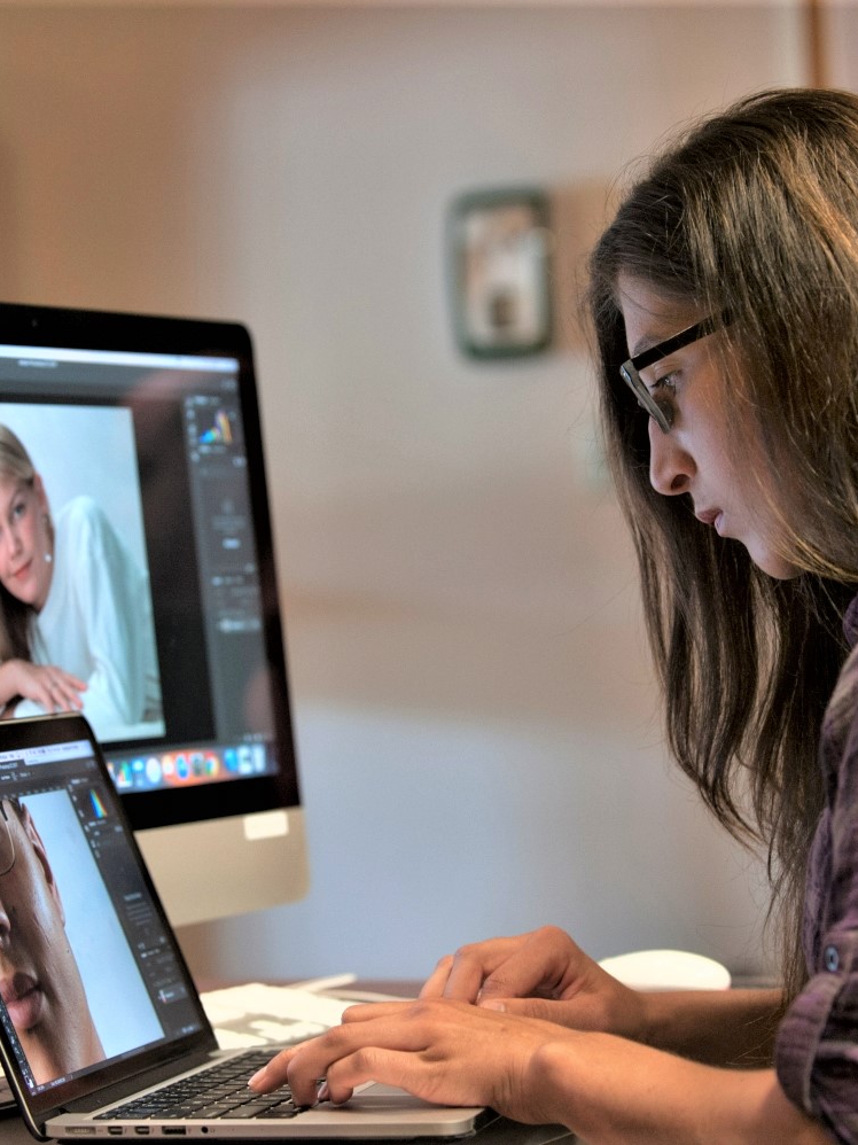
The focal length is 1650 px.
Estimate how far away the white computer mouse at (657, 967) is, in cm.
125.0
